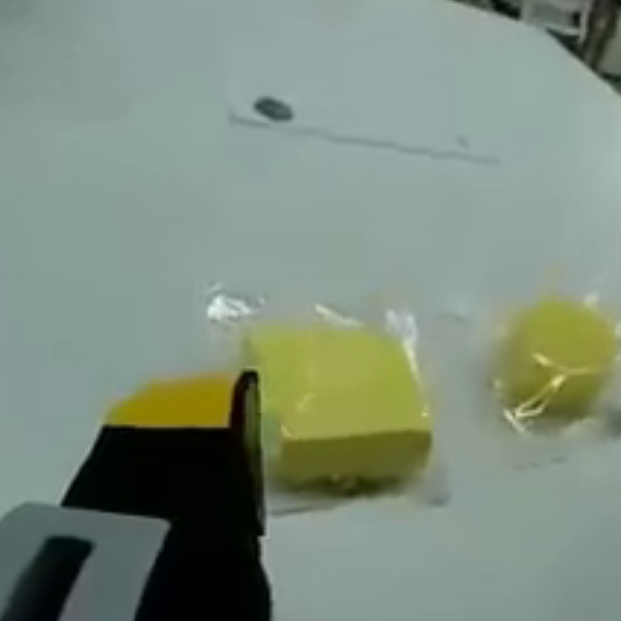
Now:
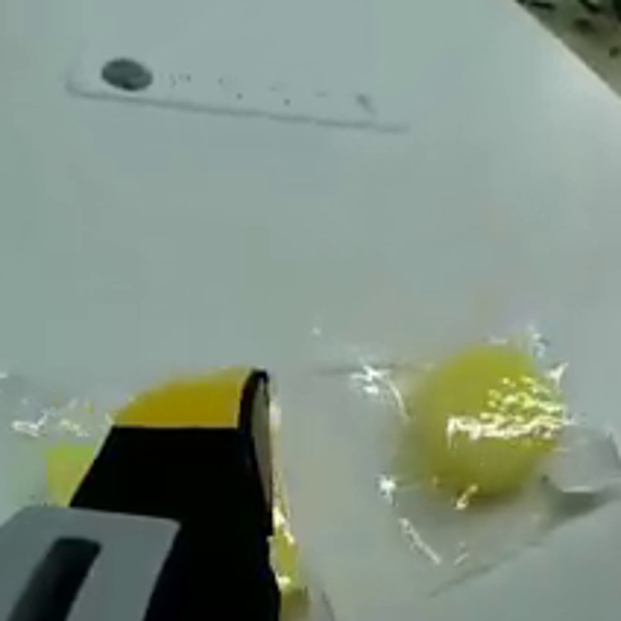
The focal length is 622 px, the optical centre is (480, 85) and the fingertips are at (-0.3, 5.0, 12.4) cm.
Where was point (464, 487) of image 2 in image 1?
[547, 399]
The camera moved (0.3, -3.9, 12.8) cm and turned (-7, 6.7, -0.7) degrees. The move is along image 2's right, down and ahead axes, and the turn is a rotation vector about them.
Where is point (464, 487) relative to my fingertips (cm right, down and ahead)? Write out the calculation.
Same point in image 1: (547, 399)
Lens distortion: too large to triangulate
Depth ≈ 25.7 cm
Right of the camera ≈ -0.8 cm
Down from the camera ≈ 19.6 cm
From the fingertips = (right, down, depth) − fingertips = (-0.8, 19.6, 25.7) − (-0.3, 5.0, 12.4) = (-0.5, 14.6, 13.3) cm
Would the fingertips close on that exact spot? no
